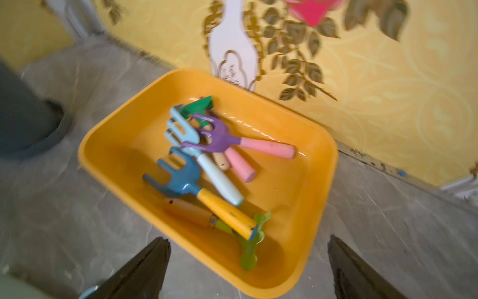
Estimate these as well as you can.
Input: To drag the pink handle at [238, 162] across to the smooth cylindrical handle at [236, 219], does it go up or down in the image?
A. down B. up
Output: A. down
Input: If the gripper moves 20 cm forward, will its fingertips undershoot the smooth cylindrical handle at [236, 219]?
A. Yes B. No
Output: B. No
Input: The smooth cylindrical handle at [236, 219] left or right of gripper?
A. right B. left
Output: B. left
